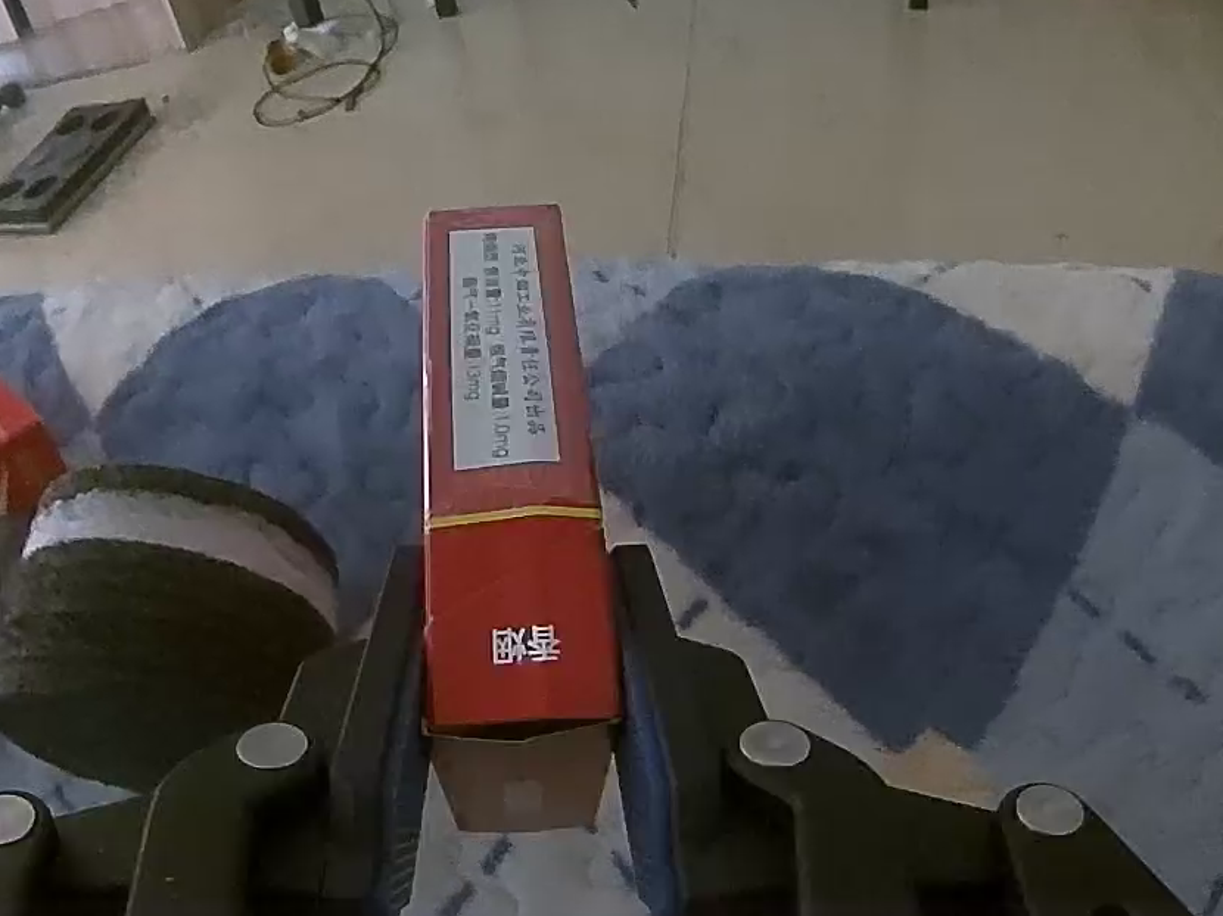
what is distance of the blue-and-white patterned blanket seen at 1186,547 to the camera Answer: The camera depth at the blue-and-white patterned blanket seen at 1186,547 is 6.4 inches.
Camera-to-long narrow red box seen at 516,567 range? Answer: Measured from the camera, the long narrow red box seen at 516,567 is 4.1 inches away.
Tell me if the long narrow red box seen at 516,567 would slide into a 1.7 inches opening without touching the sides. Write 1 for yes and 0 for no. Answer: 1
